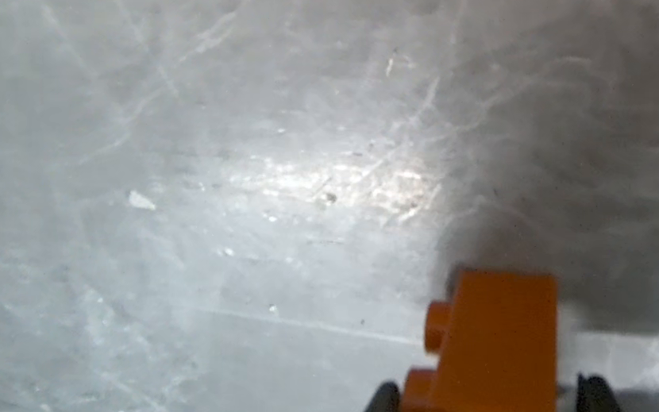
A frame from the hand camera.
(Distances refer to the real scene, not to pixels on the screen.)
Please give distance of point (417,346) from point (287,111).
5.5 centimeters
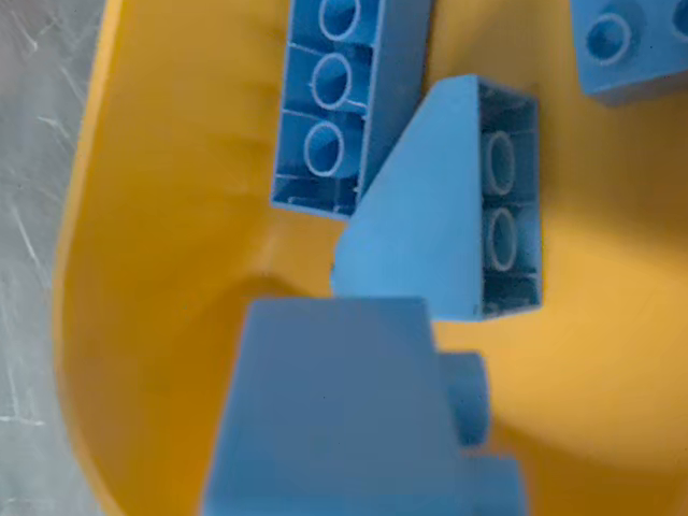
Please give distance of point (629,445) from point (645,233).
4.4 centimeters
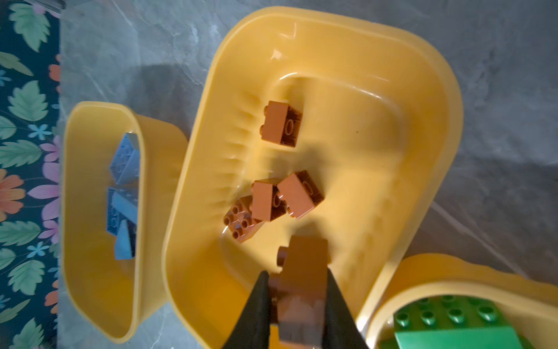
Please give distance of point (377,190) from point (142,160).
21.3 centimeters
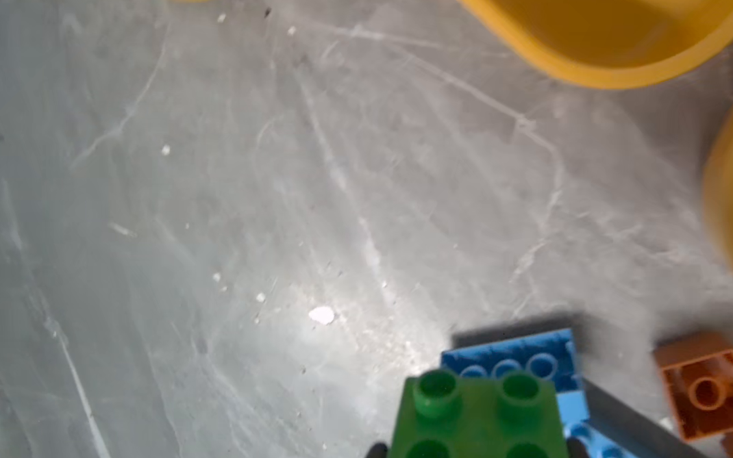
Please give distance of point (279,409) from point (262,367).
2.3 centimeters
